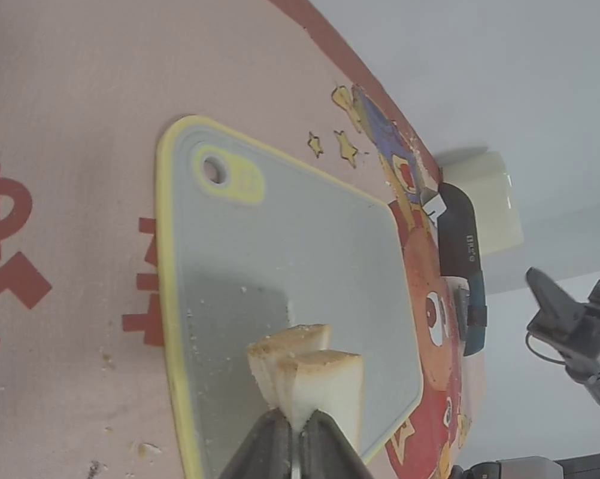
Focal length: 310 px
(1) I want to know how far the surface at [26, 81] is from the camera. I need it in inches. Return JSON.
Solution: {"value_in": 3.1}
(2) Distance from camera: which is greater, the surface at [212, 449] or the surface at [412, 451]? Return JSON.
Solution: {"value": "surface at [412, 451]"}
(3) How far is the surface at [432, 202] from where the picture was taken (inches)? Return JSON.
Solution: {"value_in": 18.7}
